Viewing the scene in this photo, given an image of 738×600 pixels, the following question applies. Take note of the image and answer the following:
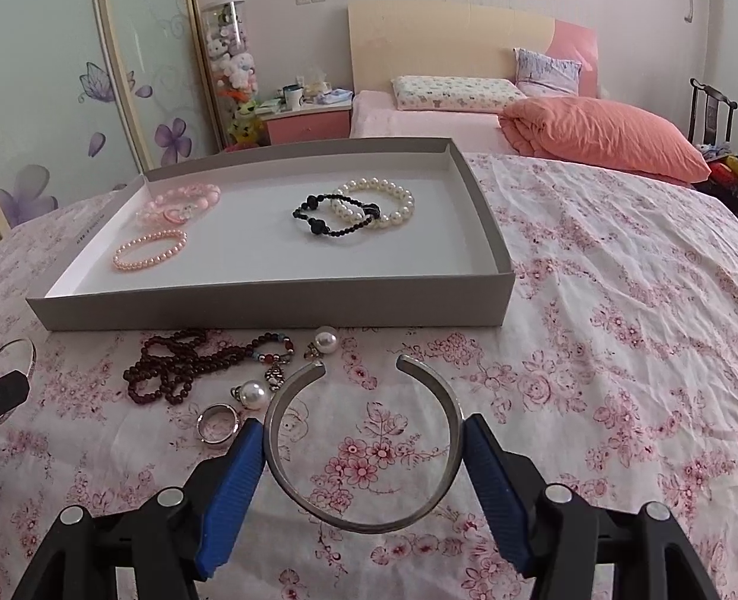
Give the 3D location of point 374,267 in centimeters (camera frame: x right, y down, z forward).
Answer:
(0.4, -2.0, 22.4)

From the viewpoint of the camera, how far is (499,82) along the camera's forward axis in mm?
1648

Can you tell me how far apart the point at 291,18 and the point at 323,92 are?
542 millimetres

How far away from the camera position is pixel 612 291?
7.86 inches

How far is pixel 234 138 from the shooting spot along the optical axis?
1.924 metres

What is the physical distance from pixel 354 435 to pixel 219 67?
2158 mm

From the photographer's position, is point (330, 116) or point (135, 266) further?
point (330, 116)

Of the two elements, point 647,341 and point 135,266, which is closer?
point 647,341

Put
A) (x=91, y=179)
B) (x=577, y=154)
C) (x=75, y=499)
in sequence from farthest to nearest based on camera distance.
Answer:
(x=91, y=179)
(x=577, y=154)
(x=75, y=499)

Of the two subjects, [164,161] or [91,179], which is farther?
[164,161]

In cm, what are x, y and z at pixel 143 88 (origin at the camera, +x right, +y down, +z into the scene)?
(-100.4, -98.0, 121.8)

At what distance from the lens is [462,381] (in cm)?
16.2

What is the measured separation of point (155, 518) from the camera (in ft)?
0.194

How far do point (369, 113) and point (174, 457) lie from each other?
1.678 m

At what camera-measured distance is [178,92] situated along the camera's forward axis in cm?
152.4

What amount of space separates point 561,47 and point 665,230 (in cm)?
212.5

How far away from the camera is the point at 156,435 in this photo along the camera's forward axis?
0.145 m

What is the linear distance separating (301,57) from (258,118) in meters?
0.466

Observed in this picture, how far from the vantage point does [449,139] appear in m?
0.309

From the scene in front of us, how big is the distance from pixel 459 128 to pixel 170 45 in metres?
1.524

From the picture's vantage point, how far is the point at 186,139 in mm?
1679

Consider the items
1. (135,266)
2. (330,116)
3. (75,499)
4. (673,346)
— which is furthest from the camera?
(330,116)

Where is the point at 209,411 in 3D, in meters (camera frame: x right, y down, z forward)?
(-0.074, 0.051, 0.153)
